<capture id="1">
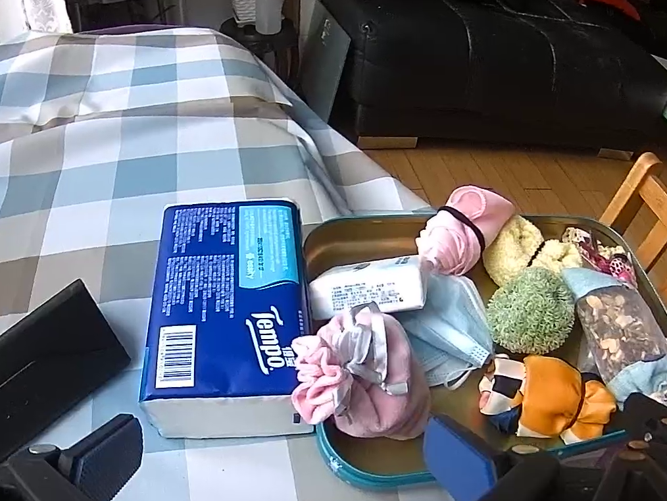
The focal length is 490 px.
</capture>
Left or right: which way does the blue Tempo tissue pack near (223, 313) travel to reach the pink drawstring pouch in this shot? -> right
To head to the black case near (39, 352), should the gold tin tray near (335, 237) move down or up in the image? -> down
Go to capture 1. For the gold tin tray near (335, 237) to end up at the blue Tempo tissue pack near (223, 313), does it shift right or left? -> left
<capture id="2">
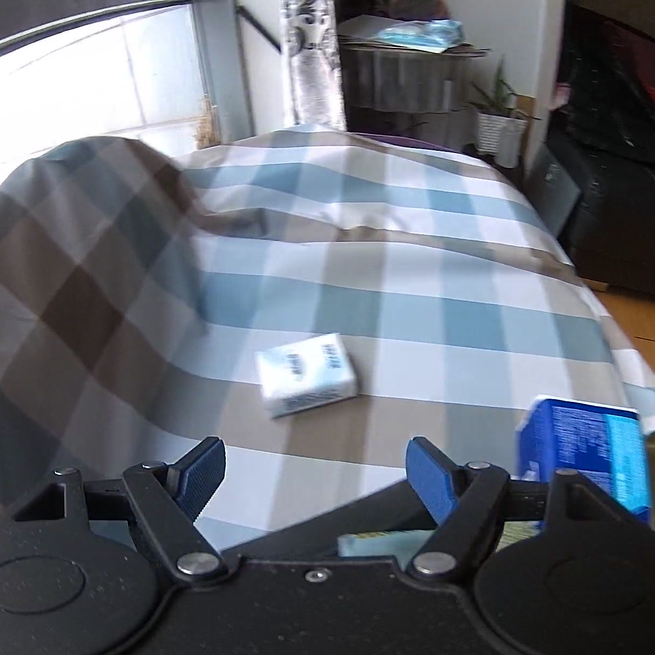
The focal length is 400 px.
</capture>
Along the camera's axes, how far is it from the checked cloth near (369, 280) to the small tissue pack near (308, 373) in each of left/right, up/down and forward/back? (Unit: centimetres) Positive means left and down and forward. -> (+5.9, +8.9, -9.4)
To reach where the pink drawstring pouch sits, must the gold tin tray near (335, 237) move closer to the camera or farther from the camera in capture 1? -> closer
